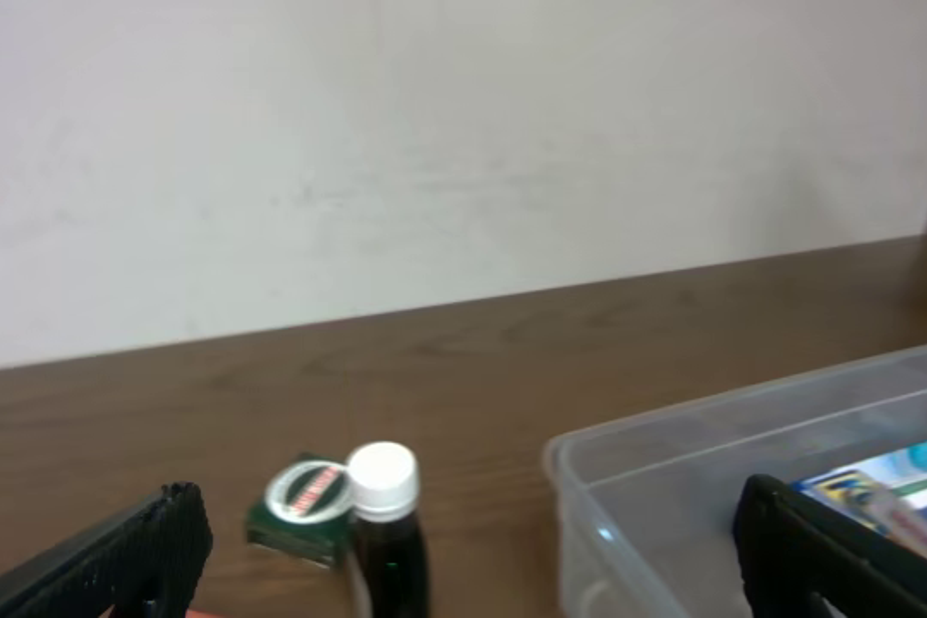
As viewed by the camera, the bottle sits, relative to the gripper fingers, on the left.
The bottle is the target; the vertical direction the white cap near 381,469 needs to travel in the image is down.
Relative to the white cap near 381,469, the gripper is on the right.
